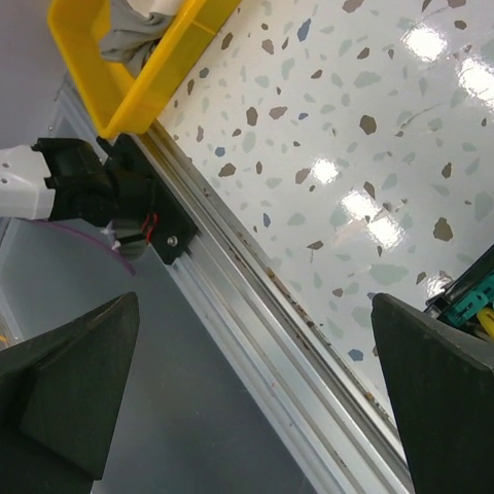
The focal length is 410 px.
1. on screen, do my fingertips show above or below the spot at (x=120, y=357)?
above
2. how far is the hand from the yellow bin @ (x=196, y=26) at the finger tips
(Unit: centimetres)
39.5 cm
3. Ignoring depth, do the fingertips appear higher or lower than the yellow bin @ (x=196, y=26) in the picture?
lower
